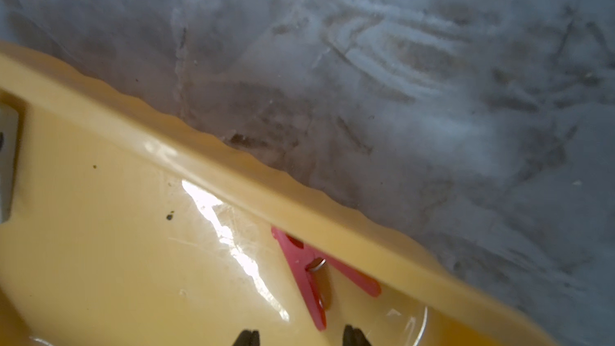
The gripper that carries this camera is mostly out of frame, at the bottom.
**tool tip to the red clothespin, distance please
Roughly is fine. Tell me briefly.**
3 cm away.

